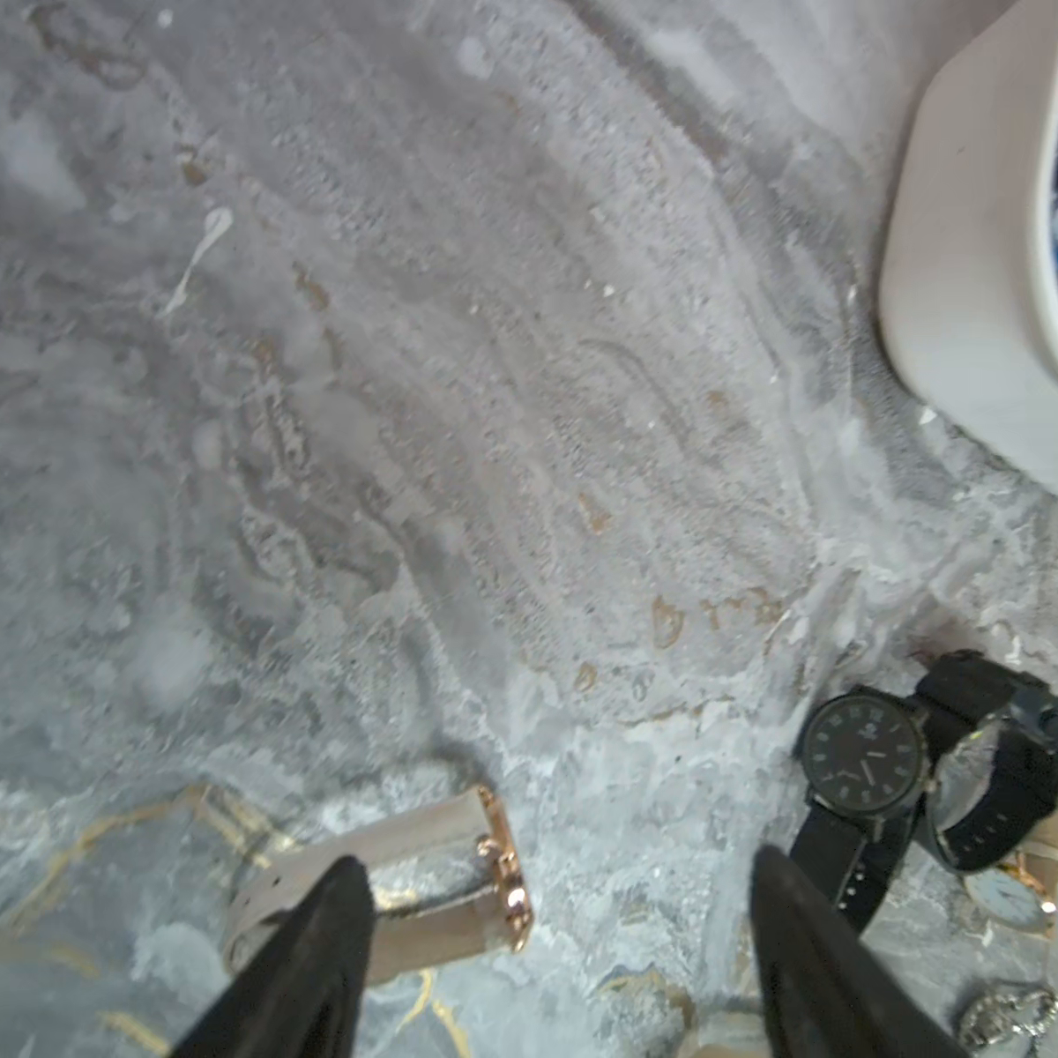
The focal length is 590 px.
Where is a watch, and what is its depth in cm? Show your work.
Position in the image: (1024, 725)
Endpoints: (925, 847), (1031, 675)
Size in pixels = sqrt((1031 - 925)**2 + (847 - 675)**2) = 202 px
True size ~ 7.0 cm
Distance from the camera = focal length * true size / size in pixels = 590 * 7.0 / 202 = 20.4 cm
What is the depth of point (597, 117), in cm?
18.4
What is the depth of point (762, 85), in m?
0.212
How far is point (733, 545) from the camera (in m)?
0.207
